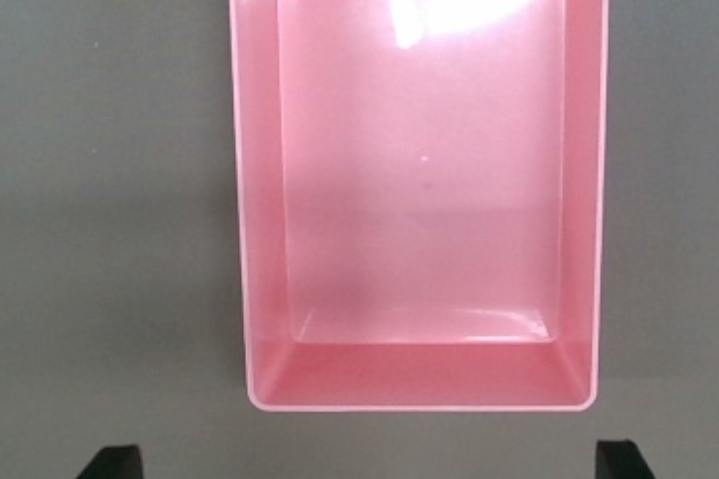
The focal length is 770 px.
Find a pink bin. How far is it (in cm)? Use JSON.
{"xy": [418, 74], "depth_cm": 59.0}
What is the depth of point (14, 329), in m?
0.630
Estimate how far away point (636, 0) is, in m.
0.578
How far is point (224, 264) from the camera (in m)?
0.617
